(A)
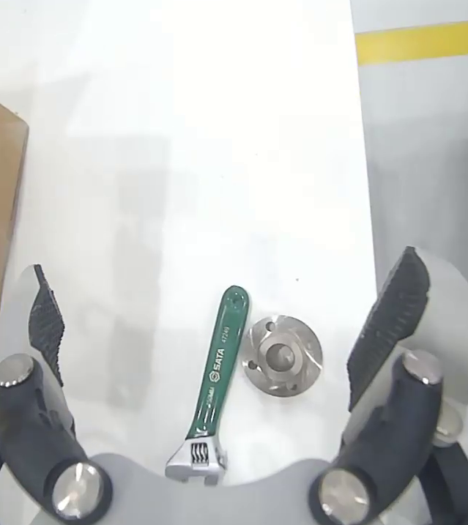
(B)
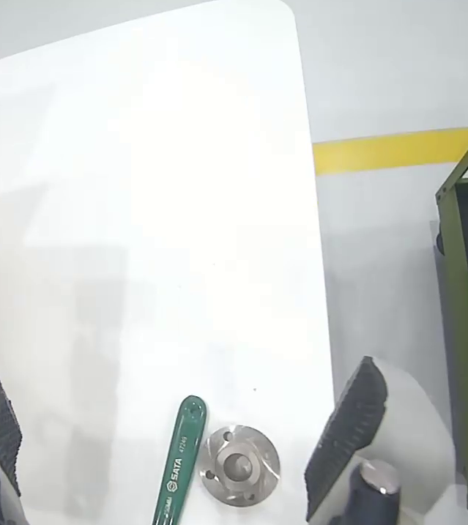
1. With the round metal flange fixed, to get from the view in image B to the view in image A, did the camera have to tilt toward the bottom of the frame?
Yes.
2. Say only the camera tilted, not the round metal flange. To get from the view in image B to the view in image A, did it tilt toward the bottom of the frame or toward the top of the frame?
Toward the bottom of the frame.
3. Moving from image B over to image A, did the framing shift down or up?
Down.
